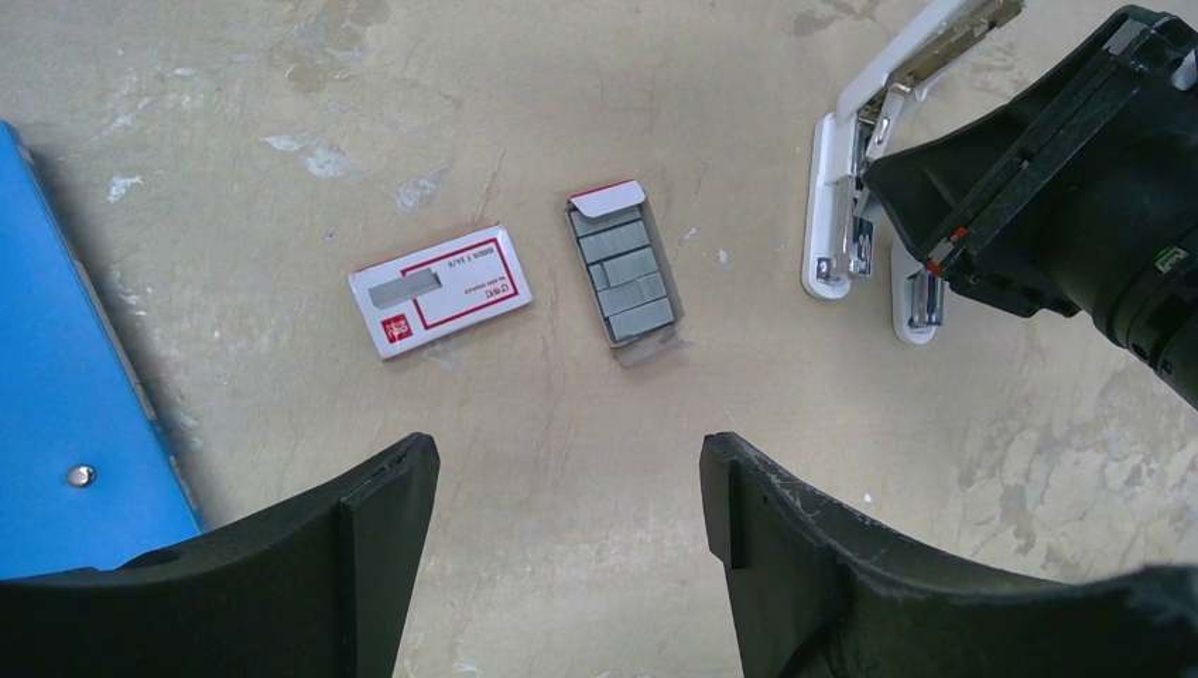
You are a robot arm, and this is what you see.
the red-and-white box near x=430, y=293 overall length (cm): 7
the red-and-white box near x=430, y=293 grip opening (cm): 4
